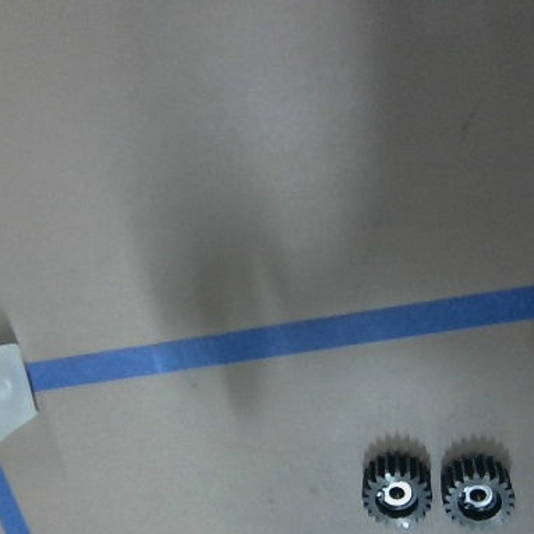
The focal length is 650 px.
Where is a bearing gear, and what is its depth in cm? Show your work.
Pixel: (476, 484)
Opposite edges: (442, 490), (513, 490)
Apparent size = 513 − 442 = 71 px
Actual size ≈ 2.1 cm
Depth = focal length × actual size ÷ apparent size = 650 × 2.1 ÷ 71 = 19.2 cm
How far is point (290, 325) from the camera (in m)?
0.189
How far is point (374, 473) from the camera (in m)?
0.201
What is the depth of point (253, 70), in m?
0.164
